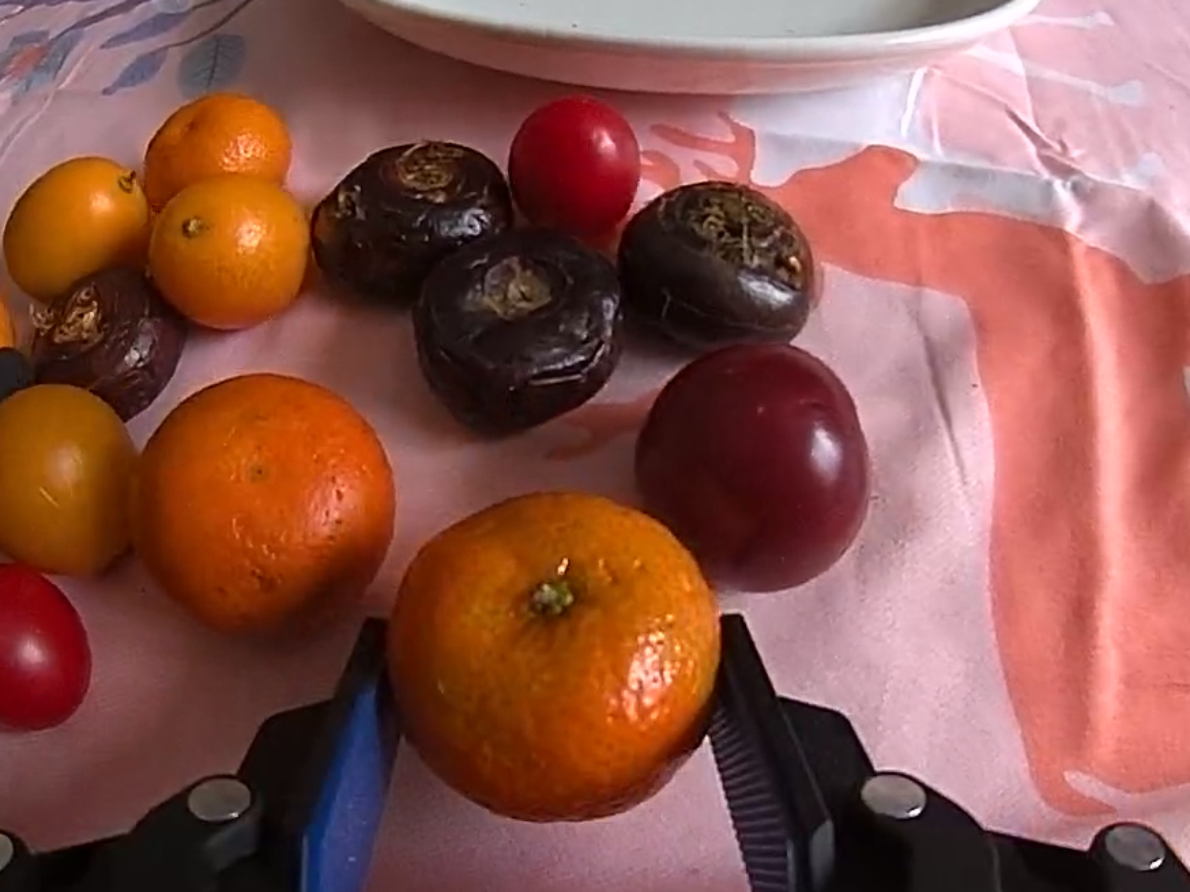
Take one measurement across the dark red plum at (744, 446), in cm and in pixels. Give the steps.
Real span ~ 3.9 cm
Opposite edges: (676, 375), (846, 553)
Span in the image = sqrt((846 - 676)**2 + (553 - 375)**2) = 246 px
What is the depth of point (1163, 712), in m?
0.12
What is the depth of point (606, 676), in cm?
9.6
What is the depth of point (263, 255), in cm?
16.4
